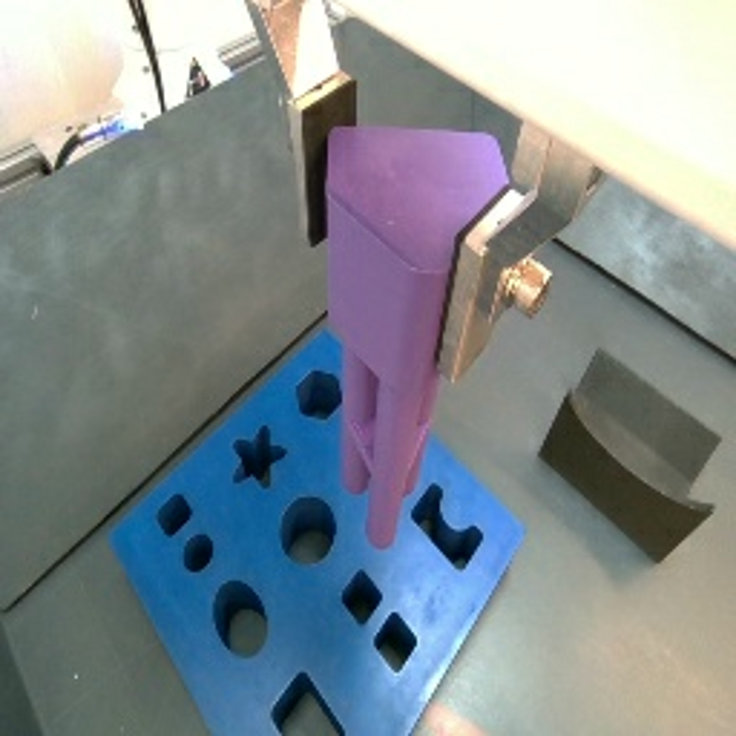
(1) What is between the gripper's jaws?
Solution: A purple three-legged piece
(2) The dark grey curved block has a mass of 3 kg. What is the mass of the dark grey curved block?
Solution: The dark grey curved block has a mass of 3 kg.
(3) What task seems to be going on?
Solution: The gripper seems to be inserting a held piece into a board with shaped holes.
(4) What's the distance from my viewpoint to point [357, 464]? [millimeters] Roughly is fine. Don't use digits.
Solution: Two hundred thirty-eight millimetres.
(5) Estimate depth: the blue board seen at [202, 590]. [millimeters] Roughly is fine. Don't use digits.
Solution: Three hundred twenty-one millimetres.
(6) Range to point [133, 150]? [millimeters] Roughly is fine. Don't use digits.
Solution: Three hundred ninety millimetres.
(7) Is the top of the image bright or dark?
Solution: Bright, partly overexposed
